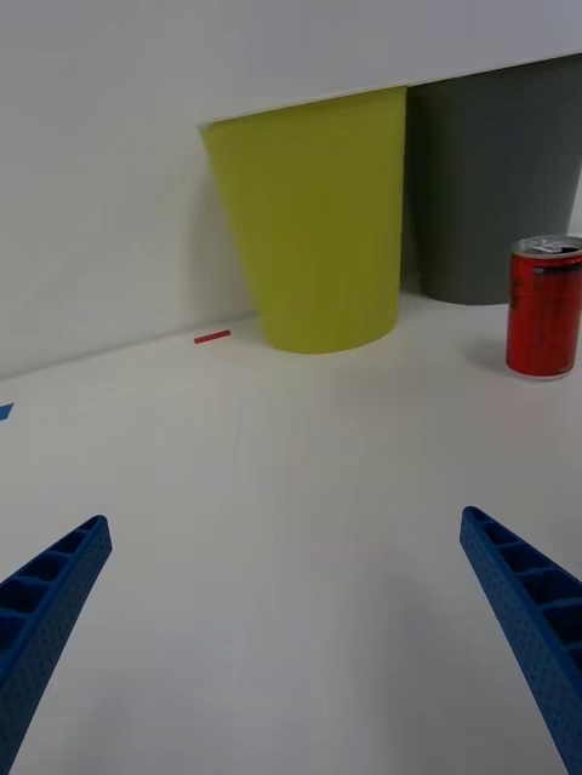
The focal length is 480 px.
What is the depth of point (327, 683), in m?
0.20
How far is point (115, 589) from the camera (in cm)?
26.9
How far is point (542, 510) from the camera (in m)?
0.27
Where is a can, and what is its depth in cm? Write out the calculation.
Position in the image: (545, 308)
Endpoints: (541, 377), (547, 235)
Apparent size = √((547 - 541)² + (377 - 235)²) = 142 px
Actual size ≈ 11.1 cm
Distance = focal length × actual size / apparent size = 480 × 11.1 / 142 = 37.5 cm
